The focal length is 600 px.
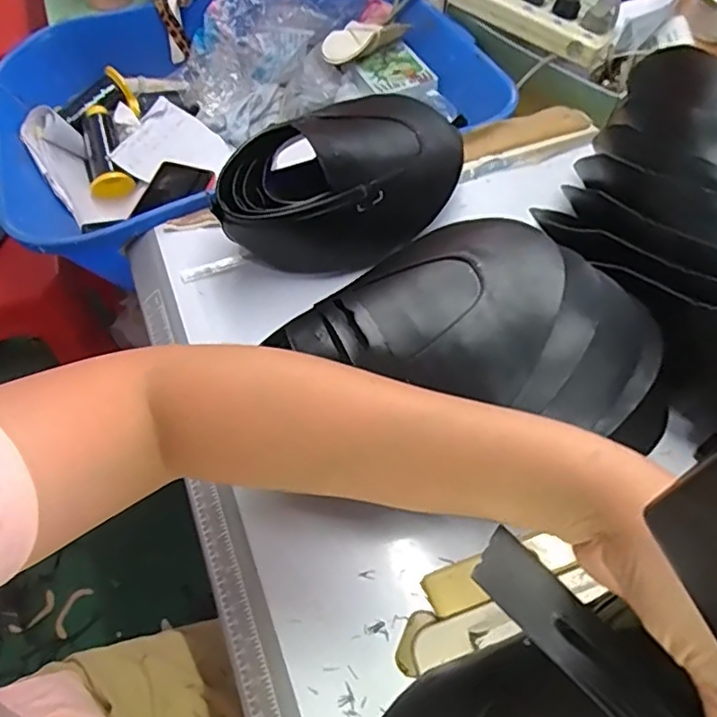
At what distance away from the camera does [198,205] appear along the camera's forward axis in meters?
0.63

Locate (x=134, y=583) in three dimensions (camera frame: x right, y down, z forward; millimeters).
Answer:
(-435, 437, 1129)

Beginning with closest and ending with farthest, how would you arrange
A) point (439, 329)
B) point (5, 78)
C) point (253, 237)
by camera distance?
point (439, 329) → point (253, 237) → point (5, 78)

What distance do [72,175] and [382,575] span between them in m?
0.71

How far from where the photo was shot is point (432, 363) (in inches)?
15.31

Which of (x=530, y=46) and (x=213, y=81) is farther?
(x=213, y=81)

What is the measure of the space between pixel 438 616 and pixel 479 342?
0.19 metres

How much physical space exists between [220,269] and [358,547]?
29.7 cm

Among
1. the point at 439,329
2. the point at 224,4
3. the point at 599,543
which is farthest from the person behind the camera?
the point at 224,4

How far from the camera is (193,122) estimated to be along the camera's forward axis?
90.2 centimetres

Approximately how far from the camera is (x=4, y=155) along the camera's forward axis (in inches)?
27.96

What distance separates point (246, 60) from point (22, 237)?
20.10 inches

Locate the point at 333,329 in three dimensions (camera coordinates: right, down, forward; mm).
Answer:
(-18, -19, 401)

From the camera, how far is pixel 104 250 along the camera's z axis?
617 millimetres

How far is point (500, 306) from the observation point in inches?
15.64

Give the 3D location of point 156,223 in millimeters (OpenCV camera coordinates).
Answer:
(-213, -142, 613)

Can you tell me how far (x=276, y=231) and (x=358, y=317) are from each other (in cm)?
19.2

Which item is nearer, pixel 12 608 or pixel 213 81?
pixel 213 81

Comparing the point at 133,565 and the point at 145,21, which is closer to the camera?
the point at 145,21

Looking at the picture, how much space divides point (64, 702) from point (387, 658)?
25.4 centimetres

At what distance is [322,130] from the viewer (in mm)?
562

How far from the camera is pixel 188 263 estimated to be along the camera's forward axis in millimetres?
583

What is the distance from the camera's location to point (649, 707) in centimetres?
24.1
